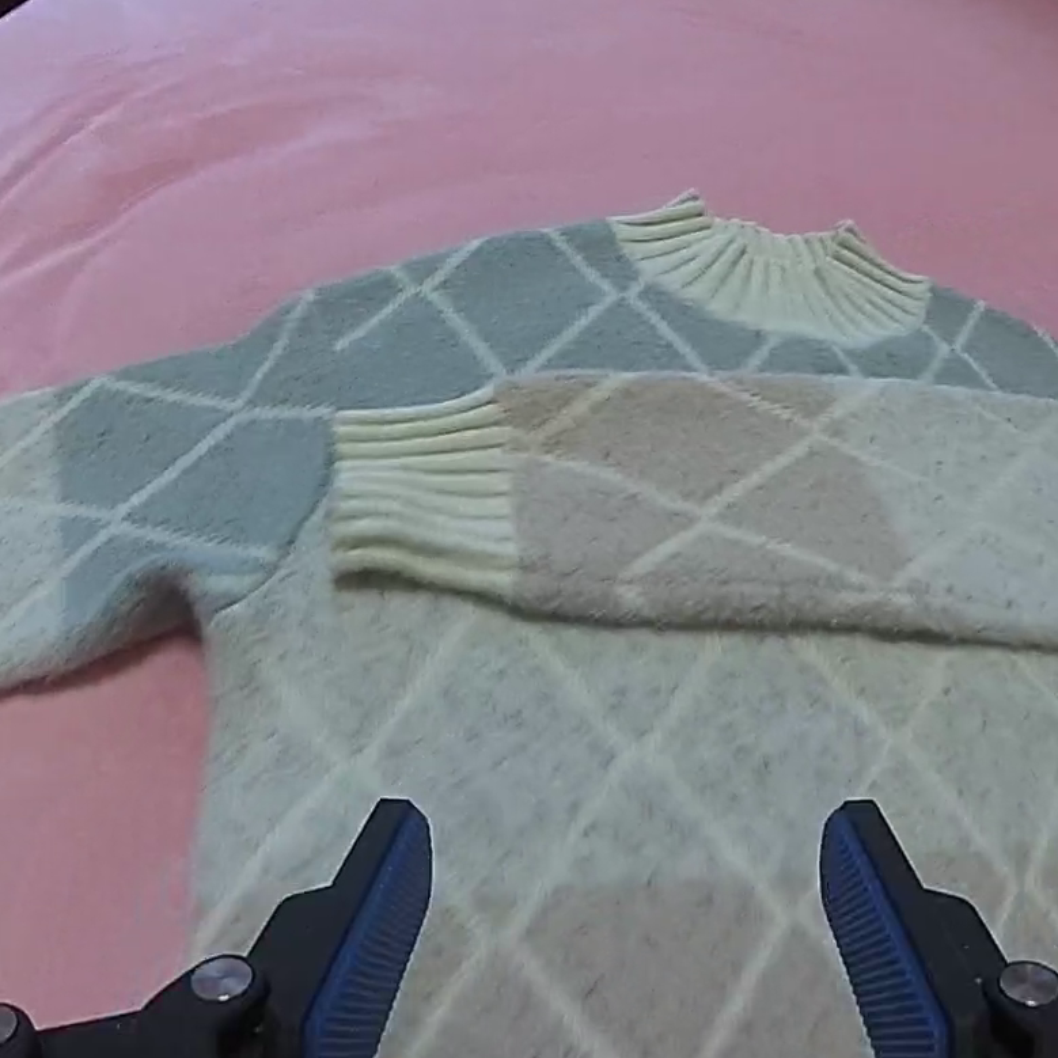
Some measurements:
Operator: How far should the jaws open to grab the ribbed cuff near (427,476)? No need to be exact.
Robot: 6 cm
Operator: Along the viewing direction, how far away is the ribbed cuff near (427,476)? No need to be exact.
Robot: 28 cm
